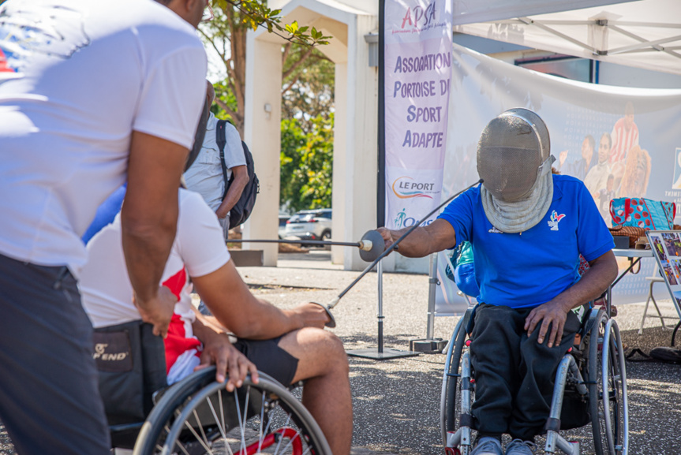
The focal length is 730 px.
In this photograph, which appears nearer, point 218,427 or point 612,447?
point 218,427

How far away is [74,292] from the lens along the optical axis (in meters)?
1.49

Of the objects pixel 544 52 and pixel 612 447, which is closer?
pixel 612 447

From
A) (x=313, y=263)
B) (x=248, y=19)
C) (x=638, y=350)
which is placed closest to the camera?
(x=248, y=19)

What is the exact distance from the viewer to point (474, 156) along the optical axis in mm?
6469

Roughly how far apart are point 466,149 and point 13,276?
17.4 ft

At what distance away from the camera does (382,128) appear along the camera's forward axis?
617 cm

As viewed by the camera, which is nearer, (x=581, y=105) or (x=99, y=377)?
(x=99, y=377)

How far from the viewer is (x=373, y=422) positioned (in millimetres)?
4145

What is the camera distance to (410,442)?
148 inches

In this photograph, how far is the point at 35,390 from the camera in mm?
1417

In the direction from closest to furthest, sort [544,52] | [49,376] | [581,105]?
[49,376], [581,105], [544,52]

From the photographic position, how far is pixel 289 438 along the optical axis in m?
2.20

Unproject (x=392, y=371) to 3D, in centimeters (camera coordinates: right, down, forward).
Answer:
(39, 108, 551)

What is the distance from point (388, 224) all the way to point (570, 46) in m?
3.66

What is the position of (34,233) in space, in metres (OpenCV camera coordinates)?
(-0.60, 0.01, 1.43)

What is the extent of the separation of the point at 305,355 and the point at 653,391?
12.1 ft

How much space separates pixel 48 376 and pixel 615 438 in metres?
2.79

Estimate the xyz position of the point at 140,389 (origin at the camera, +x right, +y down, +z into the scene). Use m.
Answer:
(-0.51, 0.41, 1.86)

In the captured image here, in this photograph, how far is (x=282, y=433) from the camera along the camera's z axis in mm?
2160

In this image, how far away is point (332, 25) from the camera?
1553 cm

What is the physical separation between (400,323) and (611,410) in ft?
12.5

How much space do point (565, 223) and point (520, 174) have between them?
0.92 ft
